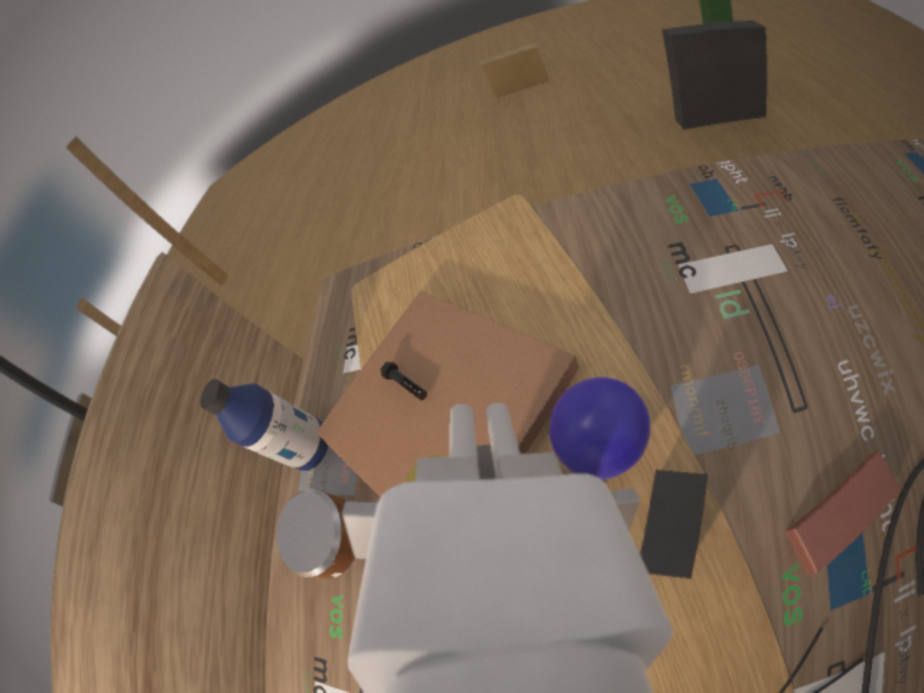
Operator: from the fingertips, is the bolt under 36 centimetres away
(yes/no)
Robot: yes
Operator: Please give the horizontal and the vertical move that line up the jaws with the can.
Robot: left 13.7 centimetres, down 17.7 centimetres
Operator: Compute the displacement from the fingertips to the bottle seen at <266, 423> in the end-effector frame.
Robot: left 18.3 centimetres, down 9.3 centimetres, forward 13.1 centimetres
